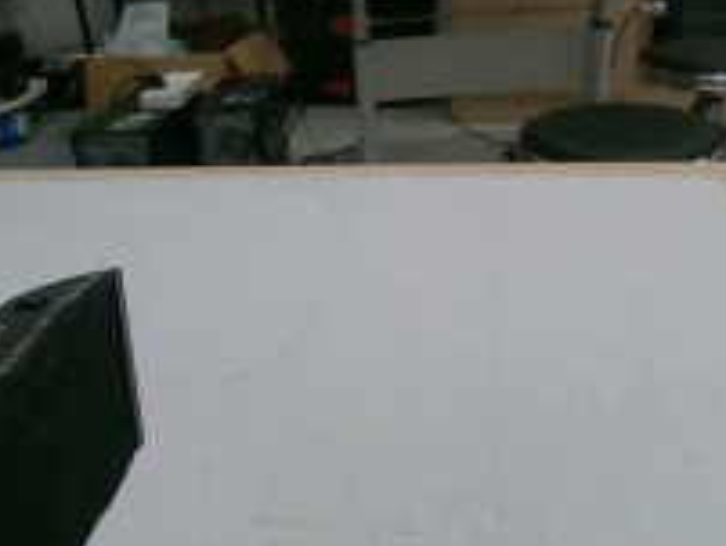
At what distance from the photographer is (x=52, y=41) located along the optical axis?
128.19 inches

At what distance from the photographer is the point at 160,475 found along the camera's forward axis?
23.5 cm

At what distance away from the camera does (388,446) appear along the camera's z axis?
238mm

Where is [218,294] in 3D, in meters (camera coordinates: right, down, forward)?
(-0.060, 0.009, 0.333)

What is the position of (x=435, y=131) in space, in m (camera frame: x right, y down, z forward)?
(0.249, -0.479, 2.662)

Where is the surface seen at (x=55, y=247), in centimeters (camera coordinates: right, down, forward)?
(-14.8, -1.2, 38.8)

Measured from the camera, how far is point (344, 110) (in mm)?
2919

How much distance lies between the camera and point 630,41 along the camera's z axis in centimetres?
230.5

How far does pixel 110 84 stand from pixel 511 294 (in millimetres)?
2547

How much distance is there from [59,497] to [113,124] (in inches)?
65.58

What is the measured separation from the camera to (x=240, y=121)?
1752 mm

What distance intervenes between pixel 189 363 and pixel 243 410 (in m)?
0.038

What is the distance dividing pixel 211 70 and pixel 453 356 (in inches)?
94.46

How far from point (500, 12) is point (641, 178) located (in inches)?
88.07

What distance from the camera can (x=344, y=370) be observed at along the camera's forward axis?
276mm

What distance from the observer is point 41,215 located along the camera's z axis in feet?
1.404

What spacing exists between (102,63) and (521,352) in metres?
2.582

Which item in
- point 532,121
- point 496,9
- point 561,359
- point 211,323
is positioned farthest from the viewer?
point 496,9

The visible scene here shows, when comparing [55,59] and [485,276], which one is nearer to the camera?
[485,276]

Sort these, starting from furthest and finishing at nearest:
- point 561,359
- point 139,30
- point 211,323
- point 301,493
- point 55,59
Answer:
point 55,59 > point 139,30 > point 211,323 > point 561,359 > point 301,493

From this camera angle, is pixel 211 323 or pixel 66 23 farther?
pixel 66 23

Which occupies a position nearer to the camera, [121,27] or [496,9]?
[496,9]

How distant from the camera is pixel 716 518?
20.0 centimetres
